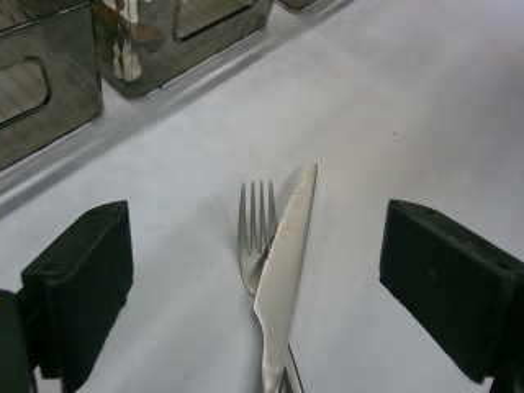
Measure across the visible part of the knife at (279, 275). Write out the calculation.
Actual size ≈ 2.0 cm
Edge pixels: (263, 273), (298, 279)
Size in the image = √((298 - 263)² + (279 - 273)²) = 36 px
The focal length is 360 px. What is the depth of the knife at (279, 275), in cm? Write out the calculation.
Depth = focal length × actual size / size in the image = 360 × 2.0 / 36 = 20.0 cm
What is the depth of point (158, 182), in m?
0.207
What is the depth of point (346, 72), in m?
0.293
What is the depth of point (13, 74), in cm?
22.1
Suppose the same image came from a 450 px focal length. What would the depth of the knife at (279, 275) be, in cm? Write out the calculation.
Depth = focal length × actual size / size in the image = 450 × 2.0 / 36 = 25.0 cm
